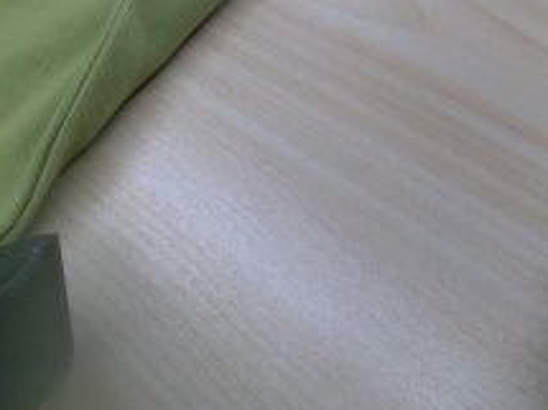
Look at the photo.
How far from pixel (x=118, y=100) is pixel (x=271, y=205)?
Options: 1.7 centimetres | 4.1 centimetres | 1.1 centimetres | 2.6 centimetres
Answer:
4.1 centimetres
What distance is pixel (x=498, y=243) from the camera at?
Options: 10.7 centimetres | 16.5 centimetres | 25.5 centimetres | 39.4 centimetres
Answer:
10.7 centimetres
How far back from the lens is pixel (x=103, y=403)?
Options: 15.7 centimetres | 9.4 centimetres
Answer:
9.4 centimetres
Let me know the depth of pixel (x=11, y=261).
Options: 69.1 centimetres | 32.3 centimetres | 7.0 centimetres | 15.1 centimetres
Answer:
7.0 centimetres
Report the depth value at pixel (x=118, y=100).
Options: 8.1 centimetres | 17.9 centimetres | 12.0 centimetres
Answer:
12.0 centimetres
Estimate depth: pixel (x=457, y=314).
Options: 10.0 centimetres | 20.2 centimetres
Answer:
10.0 centimetres
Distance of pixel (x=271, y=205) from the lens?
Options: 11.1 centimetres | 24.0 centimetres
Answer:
11.1 centimetres
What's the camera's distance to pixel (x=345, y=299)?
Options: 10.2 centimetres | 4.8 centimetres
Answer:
10.2 centimetres
